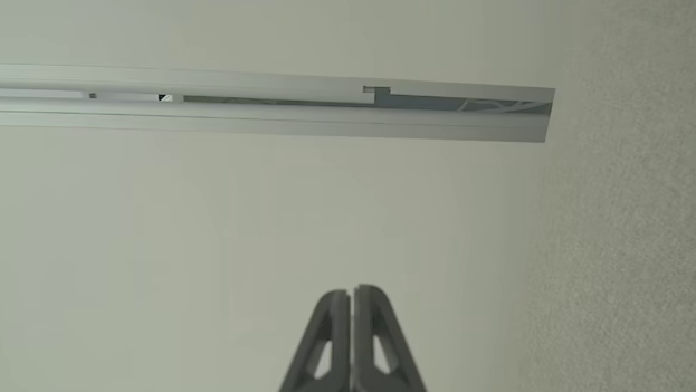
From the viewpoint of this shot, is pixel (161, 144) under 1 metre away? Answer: Yes.
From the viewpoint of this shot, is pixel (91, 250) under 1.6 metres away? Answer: Yes.
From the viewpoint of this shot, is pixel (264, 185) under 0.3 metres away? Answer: No.
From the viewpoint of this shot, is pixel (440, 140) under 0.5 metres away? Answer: No.
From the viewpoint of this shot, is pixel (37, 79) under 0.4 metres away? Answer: No.
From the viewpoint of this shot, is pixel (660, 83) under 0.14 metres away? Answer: No.
